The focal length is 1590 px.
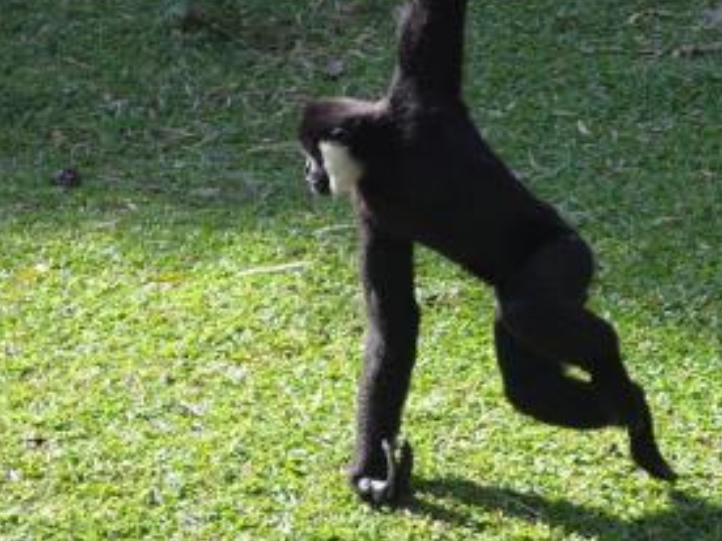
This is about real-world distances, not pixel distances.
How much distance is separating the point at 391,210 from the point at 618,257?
7.07 feet

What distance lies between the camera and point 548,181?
23.0 ft

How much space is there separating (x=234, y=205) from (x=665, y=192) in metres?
1.89

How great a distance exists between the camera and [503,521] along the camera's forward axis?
4.50 metres

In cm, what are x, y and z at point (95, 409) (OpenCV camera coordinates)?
(-87, 46, 531)

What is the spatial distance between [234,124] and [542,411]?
3.87 m

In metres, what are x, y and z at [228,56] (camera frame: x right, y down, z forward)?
(-0.71, -1.16, 8.83)

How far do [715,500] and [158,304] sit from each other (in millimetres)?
2435

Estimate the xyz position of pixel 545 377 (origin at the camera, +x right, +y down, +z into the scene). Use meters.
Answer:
(0.52, 0.30, 4.48)

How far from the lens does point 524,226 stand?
4.26 meters

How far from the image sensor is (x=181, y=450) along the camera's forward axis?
4.98 m

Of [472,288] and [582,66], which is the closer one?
[472,288]

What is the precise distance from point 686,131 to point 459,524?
3.53 m

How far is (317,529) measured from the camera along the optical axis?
4.48 meters

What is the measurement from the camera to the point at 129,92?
8455mm

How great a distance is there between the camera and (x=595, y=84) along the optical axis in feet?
26.5

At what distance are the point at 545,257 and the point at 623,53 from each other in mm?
4480

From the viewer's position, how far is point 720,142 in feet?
24.0

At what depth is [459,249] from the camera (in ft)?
14.1

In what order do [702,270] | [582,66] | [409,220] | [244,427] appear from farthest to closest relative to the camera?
[582,66]
[702,270]
[244,427]
[409,220]

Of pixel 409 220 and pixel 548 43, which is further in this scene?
pixel 548 43

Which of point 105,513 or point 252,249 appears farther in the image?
point 252,249

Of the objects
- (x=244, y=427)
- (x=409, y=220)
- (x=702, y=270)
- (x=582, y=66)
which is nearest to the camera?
(x=409, y=220)
